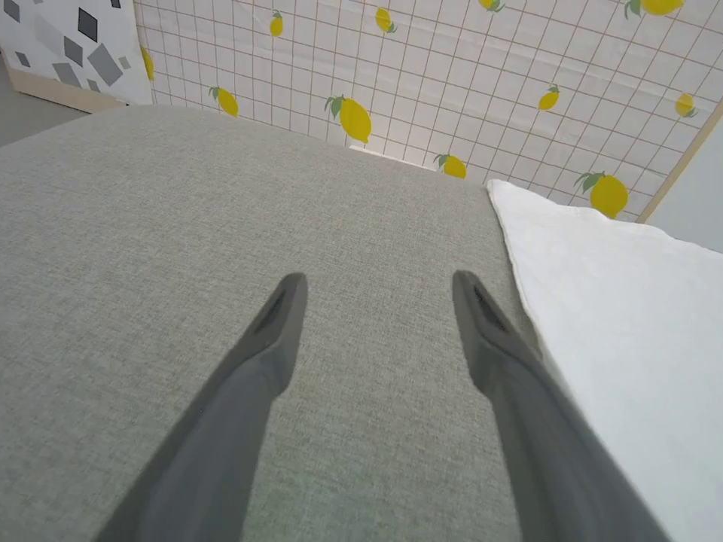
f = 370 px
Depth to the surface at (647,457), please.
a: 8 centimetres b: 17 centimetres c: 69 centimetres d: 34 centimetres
b
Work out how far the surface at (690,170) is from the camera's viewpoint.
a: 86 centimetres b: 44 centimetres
a
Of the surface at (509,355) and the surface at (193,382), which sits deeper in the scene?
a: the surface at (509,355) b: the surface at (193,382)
b
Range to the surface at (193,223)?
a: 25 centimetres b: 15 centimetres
a
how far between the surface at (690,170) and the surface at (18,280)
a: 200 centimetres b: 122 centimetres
b
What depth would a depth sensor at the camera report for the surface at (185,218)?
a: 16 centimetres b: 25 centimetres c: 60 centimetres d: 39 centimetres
b
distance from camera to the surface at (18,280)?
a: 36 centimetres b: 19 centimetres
b
